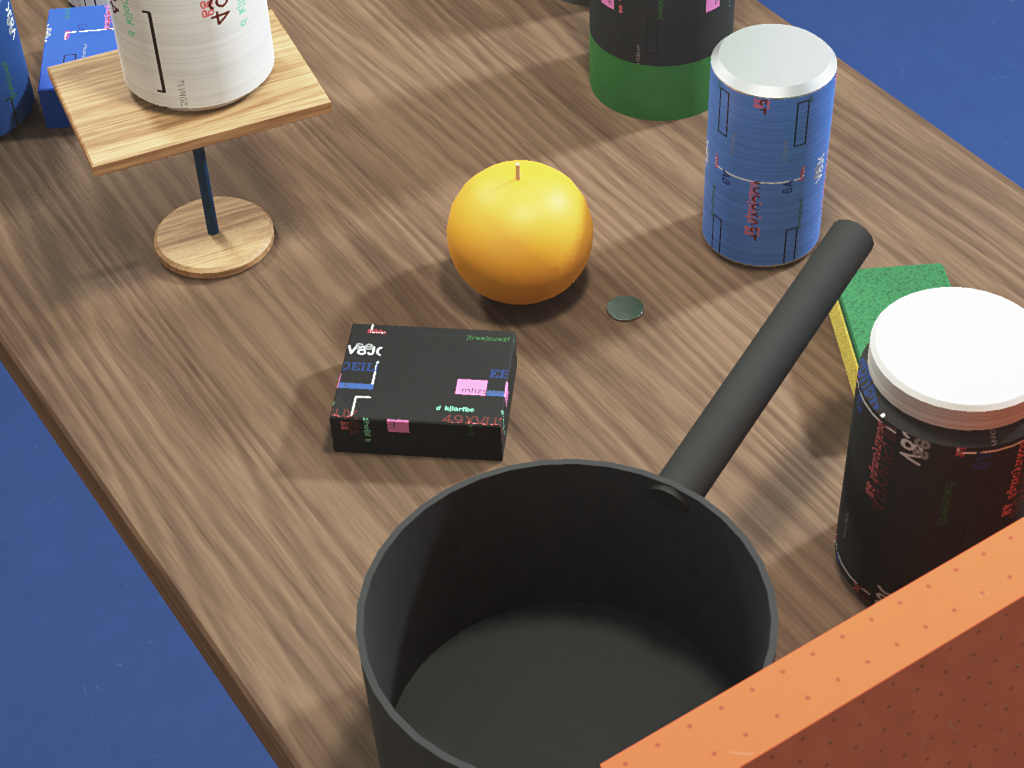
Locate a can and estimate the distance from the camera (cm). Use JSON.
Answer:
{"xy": [767, 144], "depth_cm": 99.0}

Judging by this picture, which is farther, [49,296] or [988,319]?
[49,296]

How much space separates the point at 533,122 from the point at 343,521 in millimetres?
338

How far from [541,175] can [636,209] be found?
10.7 cm

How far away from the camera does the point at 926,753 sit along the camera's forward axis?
52.3 cm

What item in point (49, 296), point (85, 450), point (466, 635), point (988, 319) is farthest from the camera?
point (49, 296)

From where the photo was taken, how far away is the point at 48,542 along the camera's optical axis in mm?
2191

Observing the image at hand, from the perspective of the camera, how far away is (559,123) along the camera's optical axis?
1157 millimetres

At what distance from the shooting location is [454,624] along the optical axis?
34.01 inches

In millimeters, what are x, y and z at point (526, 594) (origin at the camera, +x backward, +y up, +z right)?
(-875, -97, 7)

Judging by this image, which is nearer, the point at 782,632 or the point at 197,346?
the point at 782,632

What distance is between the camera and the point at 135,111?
0.991 metres

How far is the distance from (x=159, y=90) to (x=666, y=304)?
294 mm

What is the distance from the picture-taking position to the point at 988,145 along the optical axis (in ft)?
8.781

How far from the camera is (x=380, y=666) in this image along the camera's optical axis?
2.642 feet

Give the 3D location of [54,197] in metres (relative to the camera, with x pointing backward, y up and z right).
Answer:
(-1.119, 0.110, -0.271)

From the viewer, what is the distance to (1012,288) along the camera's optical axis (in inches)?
40.77

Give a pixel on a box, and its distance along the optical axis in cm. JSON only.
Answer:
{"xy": [425, 392], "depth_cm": 95.4}

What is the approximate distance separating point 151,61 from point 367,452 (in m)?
0.228
